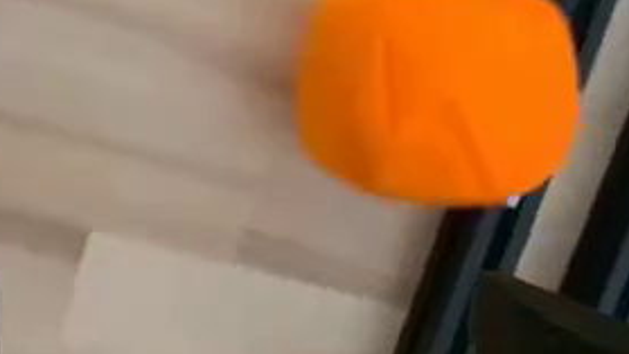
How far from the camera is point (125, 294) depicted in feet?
0.774

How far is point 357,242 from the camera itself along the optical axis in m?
0.260

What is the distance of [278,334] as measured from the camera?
256mm

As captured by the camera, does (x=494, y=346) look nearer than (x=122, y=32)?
Yes

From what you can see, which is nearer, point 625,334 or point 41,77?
point 625,334

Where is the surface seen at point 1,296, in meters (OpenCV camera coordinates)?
(-0.101, 0.039, 0.222)

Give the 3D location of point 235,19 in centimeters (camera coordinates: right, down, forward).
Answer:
(-2.5, -4.9, 22.7)

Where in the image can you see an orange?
(438, 86)

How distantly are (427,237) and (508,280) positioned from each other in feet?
0.526

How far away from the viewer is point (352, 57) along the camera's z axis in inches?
7.45

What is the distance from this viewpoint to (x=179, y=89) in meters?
0.227

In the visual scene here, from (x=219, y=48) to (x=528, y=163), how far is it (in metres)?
0.096

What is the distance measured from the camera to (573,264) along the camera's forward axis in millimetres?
283

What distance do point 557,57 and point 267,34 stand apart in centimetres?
8.5

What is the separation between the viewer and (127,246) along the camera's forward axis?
233 mm

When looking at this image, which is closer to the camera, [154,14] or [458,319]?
[154,14]

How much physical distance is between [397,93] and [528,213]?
0.099 meters

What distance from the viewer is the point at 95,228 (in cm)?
22.9
